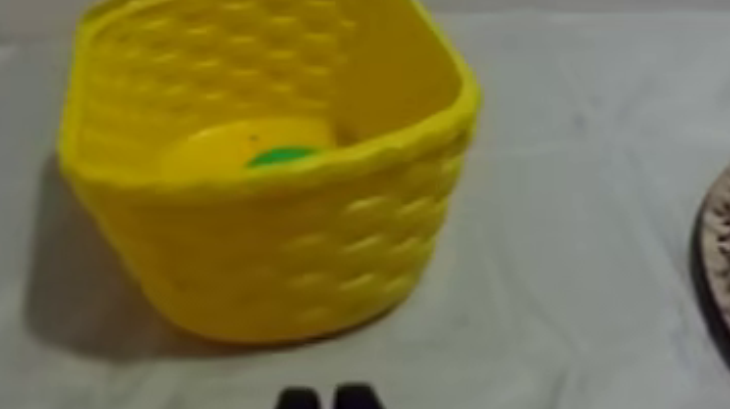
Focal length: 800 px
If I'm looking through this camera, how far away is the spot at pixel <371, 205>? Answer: about 33.1 cm
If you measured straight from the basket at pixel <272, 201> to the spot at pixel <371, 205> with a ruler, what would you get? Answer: about 4.4 cm
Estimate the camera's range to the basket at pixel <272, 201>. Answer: about 31.0 cm
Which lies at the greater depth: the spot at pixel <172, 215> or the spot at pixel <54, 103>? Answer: the spot at pixel <54, 103>
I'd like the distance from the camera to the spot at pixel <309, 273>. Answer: about 34.6 cm
